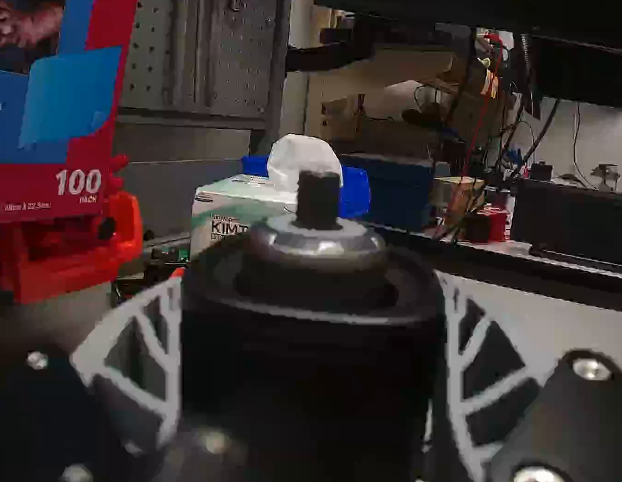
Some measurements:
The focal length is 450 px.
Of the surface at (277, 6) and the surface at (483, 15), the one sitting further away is the surface at (277, 6).
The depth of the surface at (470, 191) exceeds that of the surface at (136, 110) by 424 mm.
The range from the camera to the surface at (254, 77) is 720 mm.
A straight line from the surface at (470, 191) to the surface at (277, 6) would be 564 mm long.
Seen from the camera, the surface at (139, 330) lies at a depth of 91 mm.
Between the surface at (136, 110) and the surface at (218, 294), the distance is 529 mm.
